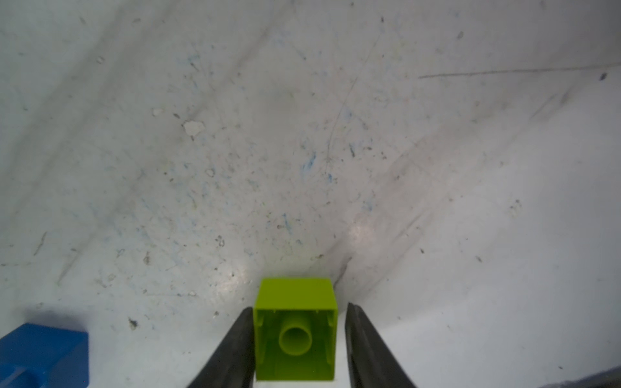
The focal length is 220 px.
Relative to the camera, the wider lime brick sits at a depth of 8 cm.
